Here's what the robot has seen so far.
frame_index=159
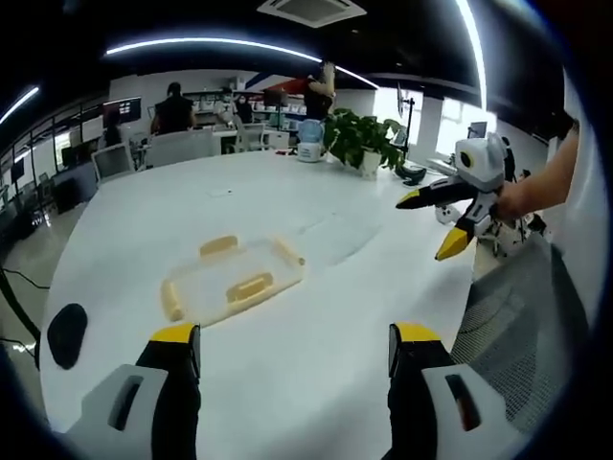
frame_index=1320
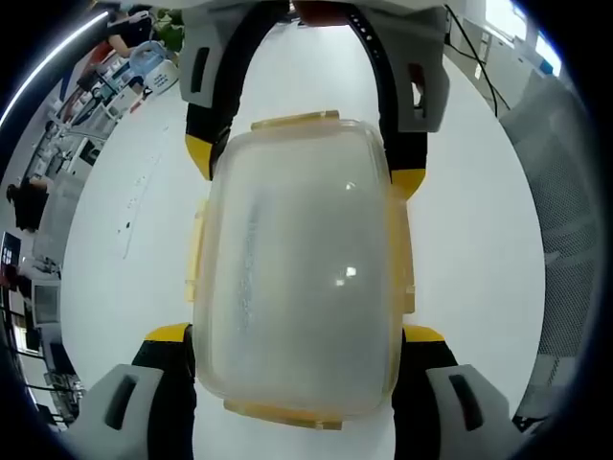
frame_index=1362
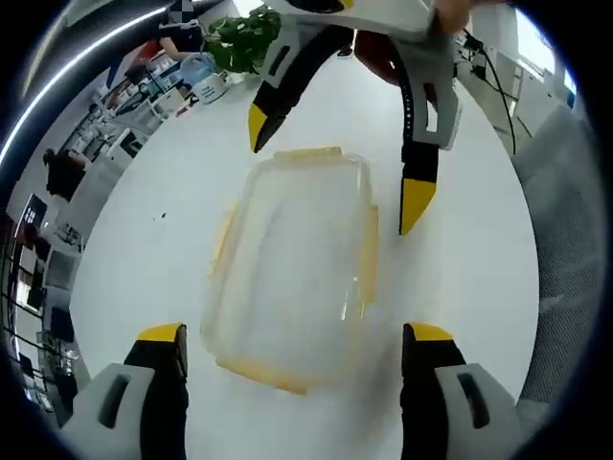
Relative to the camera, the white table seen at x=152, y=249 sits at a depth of 28.3 centimetres.
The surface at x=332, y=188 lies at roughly 23.3 centimetres from the camera.
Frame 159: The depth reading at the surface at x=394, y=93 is 460.8 centimetres.
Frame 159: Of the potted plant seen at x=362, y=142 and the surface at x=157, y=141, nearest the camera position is the potted plant seen at x=362, y=142.
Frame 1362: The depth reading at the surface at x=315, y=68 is 11.3 centimetres.
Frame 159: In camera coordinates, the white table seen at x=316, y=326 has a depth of 21.1 centimetres.
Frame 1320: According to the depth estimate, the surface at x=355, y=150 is 15.2 centimetres from the camera.
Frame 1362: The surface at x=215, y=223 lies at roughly 26.2 centimetres from the camera.
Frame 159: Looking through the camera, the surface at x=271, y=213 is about 43.9 centimetres away.
